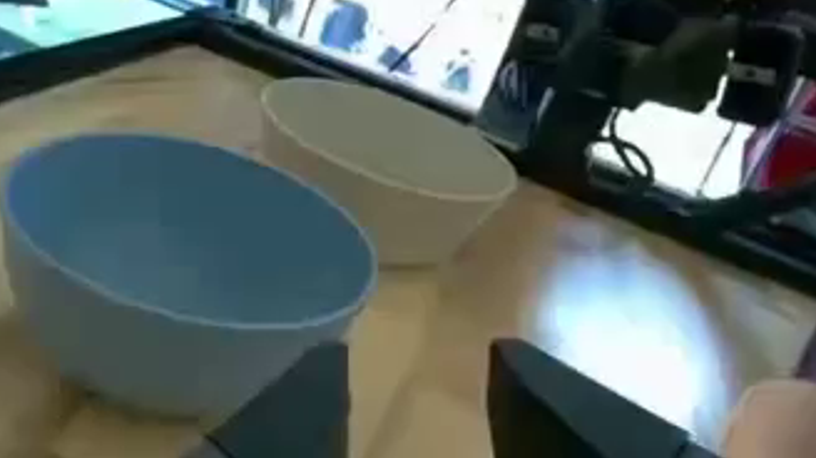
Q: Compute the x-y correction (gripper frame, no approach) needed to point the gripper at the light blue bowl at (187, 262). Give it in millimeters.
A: 78 to the left, 87 down
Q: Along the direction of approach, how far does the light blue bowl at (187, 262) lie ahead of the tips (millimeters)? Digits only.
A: 270
